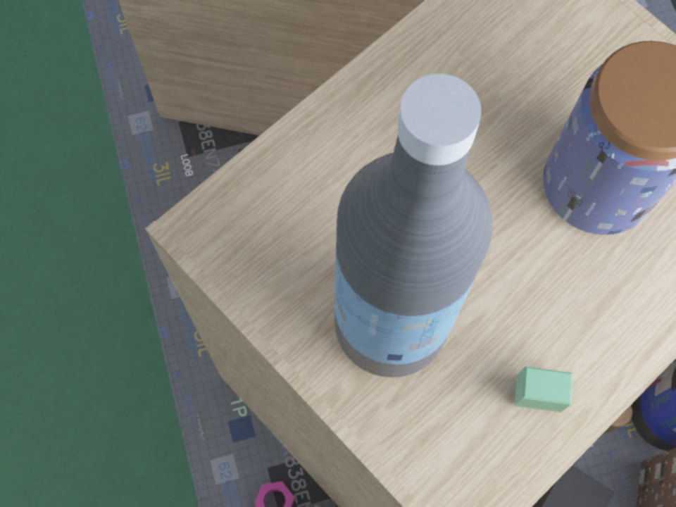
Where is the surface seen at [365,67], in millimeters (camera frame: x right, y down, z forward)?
(20, -137, 704)

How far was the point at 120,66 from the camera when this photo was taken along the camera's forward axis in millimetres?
1257

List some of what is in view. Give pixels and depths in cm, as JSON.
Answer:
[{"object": "block", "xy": [543, 389], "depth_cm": 59.7}]

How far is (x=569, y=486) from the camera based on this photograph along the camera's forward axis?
1.027 metres

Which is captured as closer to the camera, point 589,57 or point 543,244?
point 543,244

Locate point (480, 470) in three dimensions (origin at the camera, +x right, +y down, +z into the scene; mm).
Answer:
(91, 138, 609)

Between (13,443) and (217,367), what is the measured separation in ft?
2.649

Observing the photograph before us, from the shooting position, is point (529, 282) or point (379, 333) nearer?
point (379, 333)

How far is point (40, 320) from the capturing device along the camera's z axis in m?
1.773

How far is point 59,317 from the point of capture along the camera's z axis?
177.6 centimetres

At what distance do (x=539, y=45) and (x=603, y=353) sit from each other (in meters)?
0.235

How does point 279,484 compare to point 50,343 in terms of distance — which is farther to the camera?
point 50,343

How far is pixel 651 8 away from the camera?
1.294m

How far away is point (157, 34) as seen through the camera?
1.035 m

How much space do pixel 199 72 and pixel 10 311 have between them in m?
0.875

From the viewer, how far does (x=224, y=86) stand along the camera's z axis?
1.116 m

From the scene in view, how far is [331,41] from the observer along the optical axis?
0.979 meters

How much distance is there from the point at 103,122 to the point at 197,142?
755 millimetres
